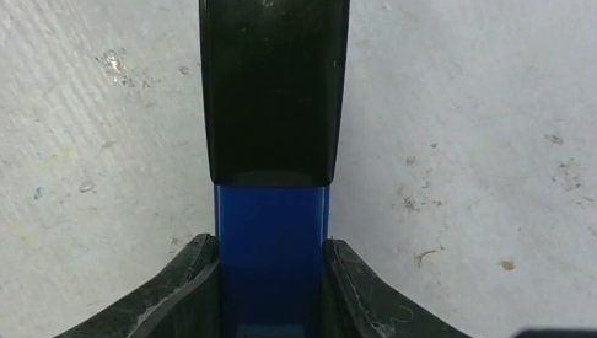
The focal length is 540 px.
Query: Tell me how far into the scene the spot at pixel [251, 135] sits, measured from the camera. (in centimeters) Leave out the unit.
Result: 10.4
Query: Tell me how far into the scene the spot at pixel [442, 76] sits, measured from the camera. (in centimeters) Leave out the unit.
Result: 17.6
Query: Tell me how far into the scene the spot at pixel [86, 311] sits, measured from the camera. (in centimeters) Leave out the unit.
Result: 18.2
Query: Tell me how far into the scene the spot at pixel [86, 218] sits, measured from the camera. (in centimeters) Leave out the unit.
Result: 17.8
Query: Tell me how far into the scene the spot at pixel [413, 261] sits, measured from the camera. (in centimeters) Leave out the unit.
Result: 18.4
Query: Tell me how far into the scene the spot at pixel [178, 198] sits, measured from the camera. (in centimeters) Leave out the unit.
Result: 17.8
